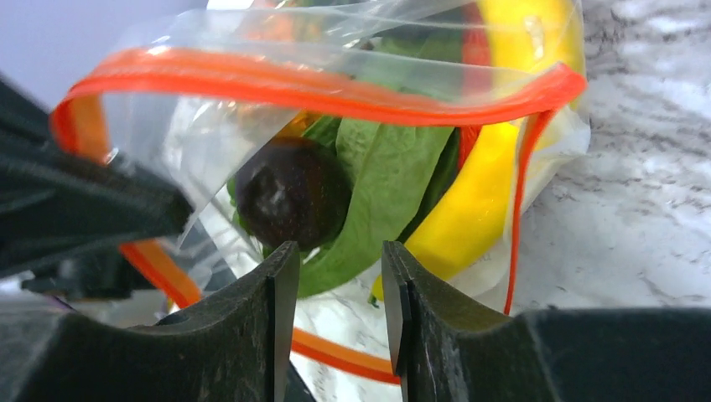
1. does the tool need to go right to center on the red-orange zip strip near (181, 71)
No.
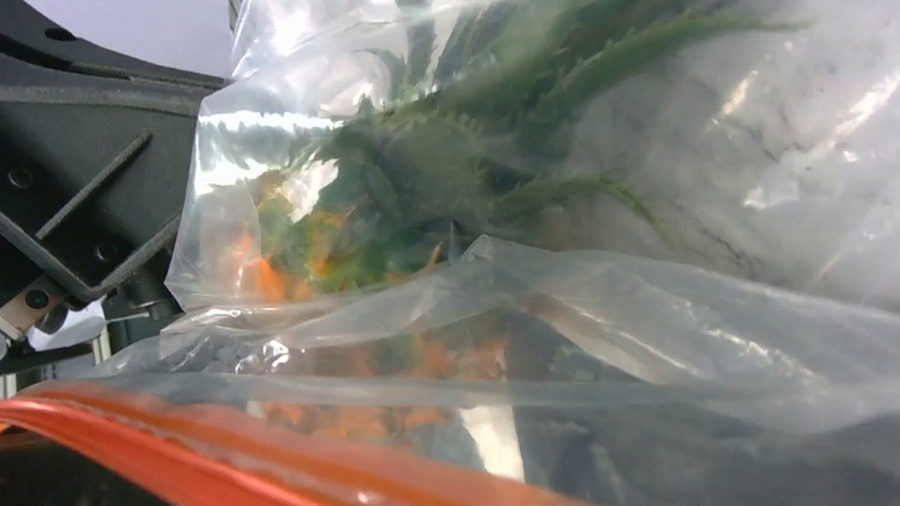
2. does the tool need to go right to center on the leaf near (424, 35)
Yes.
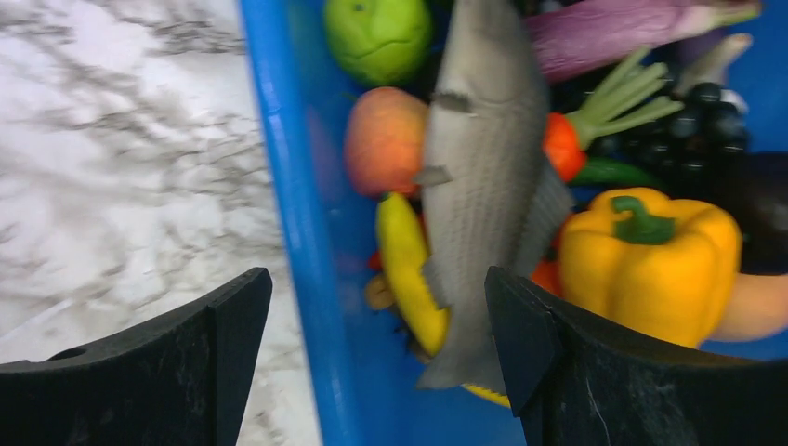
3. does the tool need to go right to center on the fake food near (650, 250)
Yes.
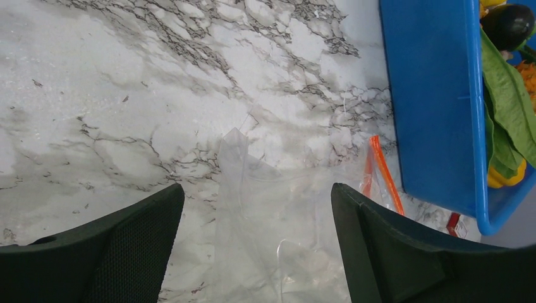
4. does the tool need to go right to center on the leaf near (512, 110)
Yes.
